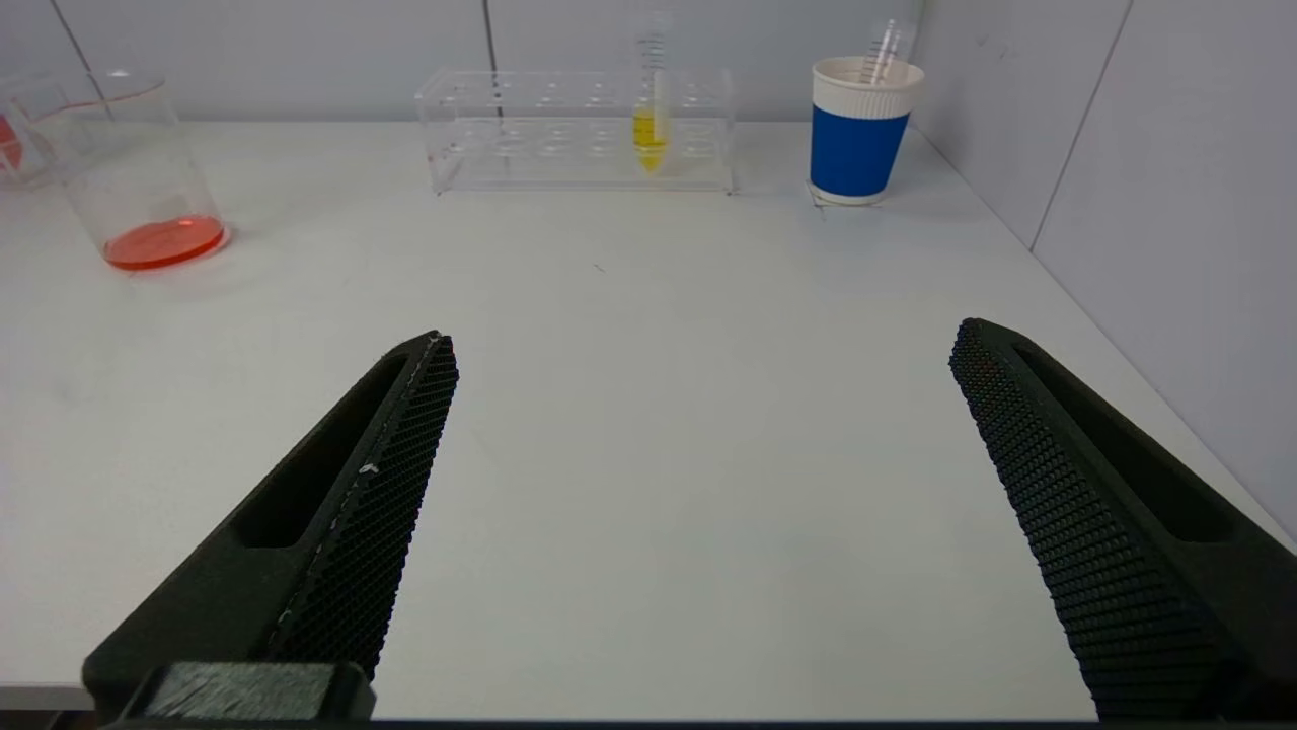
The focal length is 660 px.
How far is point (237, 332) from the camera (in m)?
0.372
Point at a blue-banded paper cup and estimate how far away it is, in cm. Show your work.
Position in the image: (862, 110)
Edges: (864, 204), (868, 79)
Size in pixels = √((868 - 864)² + (204 - 79)²) = 125 px
True size ≈ 9.2 cm
Depth = focal length · true size / size in pixels = 660 · 9.2 / 125 = 48.6 cm
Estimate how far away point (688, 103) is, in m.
0.644
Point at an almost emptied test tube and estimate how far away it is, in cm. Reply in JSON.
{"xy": [651, 135], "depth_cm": 49.9}
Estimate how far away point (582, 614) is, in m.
0.237
